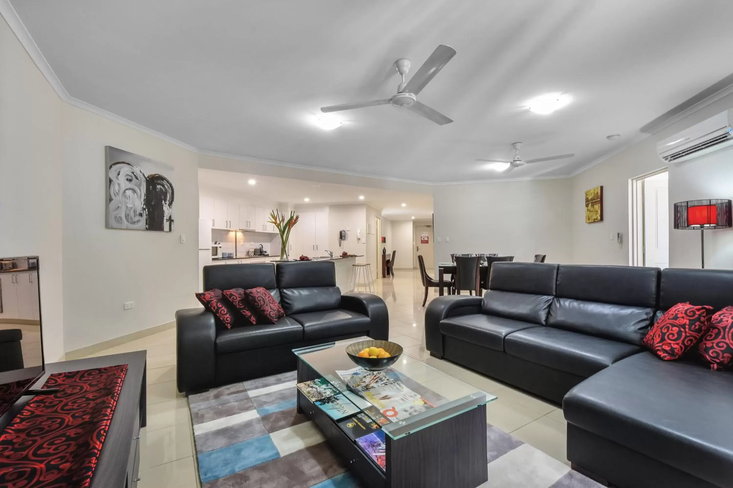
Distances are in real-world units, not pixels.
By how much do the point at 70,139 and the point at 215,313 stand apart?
7.89 ft

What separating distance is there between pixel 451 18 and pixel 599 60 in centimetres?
142

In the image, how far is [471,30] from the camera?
82.4 inches

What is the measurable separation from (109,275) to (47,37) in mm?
2235

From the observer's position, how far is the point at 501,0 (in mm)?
1828

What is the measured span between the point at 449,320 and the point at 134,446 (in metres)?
2.31

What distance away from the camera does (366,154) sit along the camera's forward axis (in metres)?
5.02

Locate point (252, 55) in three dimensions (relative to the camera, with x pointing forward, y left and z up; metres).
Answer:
(2.38, 0.88, 1.46)

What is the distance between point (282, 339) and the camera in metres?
2.52

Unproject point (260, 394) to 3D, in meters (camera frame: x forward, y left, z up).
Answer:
(2.24, 0.77, -1.09)

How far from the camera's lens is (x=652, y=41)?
2.25 metres

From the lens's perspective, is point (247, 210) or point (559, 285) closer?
point (559, 285)

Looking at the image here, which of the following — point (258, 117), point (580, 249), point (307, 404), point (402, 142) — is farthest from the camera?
point (580, 249)

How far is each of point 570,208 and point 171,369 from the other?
24.5 feet

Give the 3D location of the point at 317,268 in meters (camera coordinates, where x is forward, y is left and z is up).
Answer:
(3.36, 0.53, -0.27)

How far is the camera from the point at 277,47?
90.1 inches

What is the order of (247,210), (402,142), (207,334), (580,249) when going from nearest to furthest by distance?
1. (207,334)
2. (402,142)
3. (580,249)
4. (247,210)

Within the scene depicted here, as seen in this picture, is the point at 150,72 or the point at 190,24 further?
the point at 150,72

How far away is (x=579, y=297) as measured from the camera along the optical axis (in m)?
2.47

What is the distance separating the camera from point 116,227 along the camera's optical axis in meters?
3.42

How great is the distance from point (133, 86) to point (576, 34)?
365 cm

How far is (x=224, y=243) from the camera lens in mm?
7941

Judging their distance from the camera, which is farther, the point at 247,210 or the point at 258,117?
the point at 247,210
